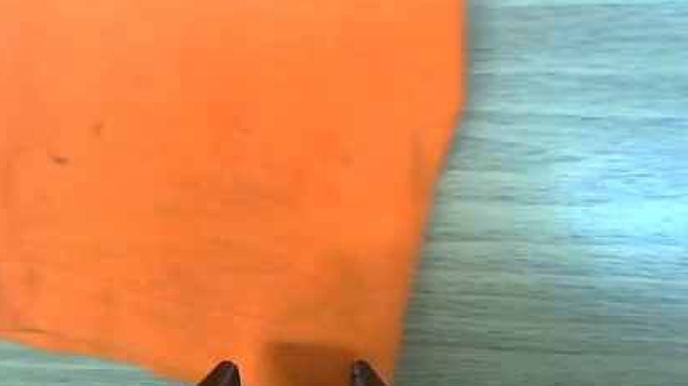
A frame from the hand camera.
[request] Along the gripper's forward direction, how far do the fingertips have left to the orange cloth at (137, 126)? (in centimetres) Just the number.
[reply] 5.0
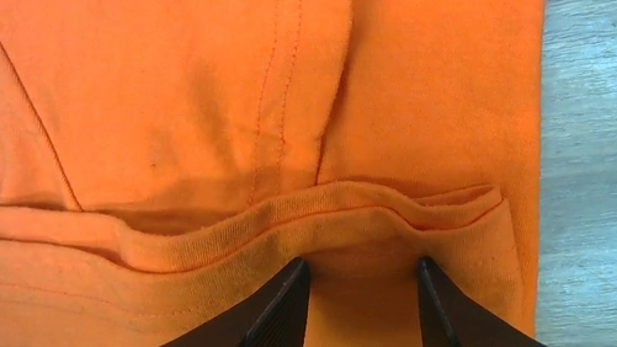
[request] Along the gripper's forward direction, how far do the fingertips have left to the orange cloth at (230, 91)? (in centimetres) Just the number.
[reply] 3.6
